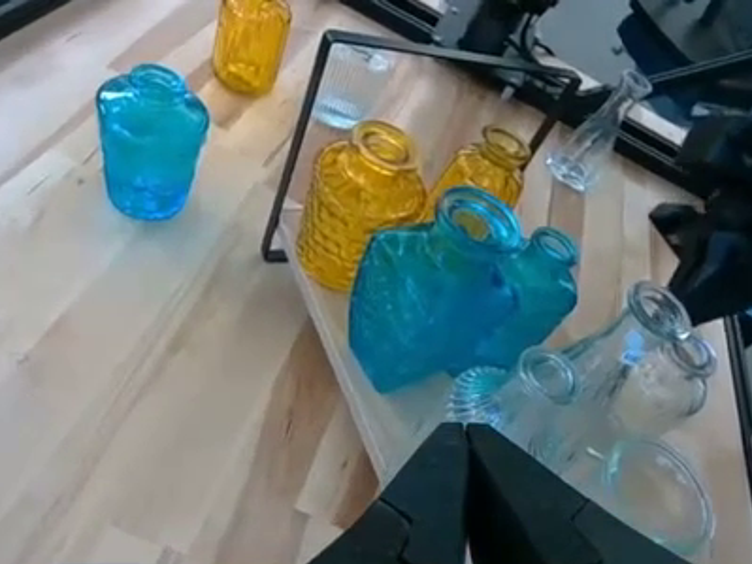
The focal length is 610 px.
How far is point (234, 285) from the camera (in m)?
0.440
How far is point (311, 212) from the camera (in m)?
0.382
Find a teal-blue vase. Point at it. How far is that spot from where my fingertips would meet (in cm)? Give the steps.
Where the fingertips would meet: at (471, 452), depth ≈ 11.0 cm
Teal-blue vase: at (153, 116), depth ≈ 38.4 cm
Forward = object depth - fingertip depth = 38.4 - 11.0 = 27.4 cm
Right of the fingertips ≈ -17.6 cm
Down from the fingertips ≈ -16.4 cm
Straight-line distance = √(forward² + right² + down²) = √(27.4² + (-17.6)² + (-16.4)²) = 36.5 cm
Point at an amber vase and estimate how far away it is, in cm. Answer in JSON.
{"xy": [366, 197], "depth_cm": 35.9}
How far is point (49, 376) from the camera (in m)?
0.350
